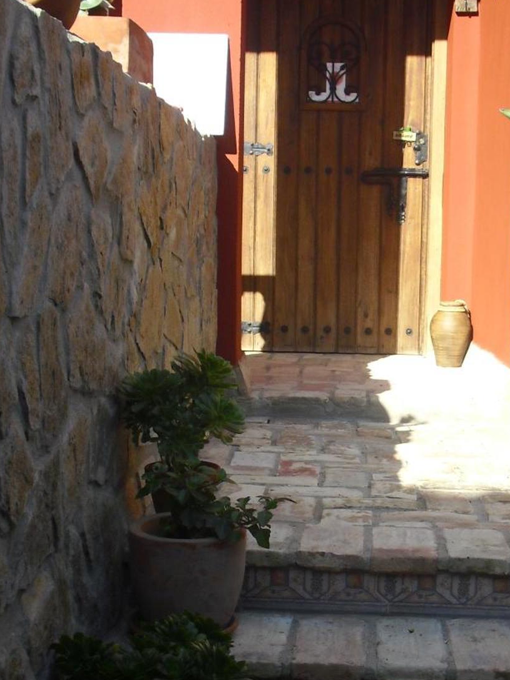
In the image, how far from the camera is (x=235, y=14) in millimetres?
4695

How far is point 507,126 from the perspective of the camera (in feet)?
15.9

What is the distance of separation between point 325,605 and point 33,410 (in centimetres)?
110

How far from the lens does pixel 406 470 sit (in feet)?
12.5

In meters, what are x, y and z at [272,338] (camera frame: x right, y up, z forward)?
(0.09, 0.01, 6.13)

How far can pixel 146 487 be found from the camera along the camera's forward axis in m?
2.63

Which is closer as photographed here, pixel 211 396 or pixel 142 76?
pixel 211 396

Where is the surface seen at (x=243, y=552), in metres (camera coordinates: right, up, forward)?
(-0.02, -0.46, 2.64)

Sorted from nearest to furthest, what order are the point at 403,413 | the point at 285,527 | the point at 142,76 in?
the point at 285,527, the point at 142,76, the point at 403,413

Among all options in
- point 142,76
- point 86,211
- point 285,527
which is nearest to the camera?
point 86,211

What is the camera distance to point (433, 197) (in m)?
6.03

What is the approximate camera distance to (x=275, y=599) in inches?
113

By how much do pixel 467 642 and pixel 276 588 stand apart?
47 centimetres

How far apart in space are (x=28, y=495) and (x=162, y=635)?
41cm

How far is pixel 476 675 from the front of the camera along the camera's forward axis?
253 centimetres

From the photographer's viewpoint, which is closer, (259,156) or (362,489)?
(362,489)

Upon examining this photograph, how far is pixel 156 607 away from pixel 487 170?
320 centimetres

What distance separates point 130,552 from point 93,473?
0.24 m

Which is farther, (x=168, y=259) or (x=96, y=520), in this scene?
(x=168, y=259)

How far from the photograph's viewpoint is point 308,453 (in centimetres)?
403

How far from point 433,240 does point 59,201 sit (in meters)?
4.05

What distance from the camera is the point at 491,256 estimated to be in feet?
16.8

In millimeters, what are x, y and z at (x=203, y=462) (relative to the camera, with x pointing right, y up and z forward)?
(-116, -275, 2772)
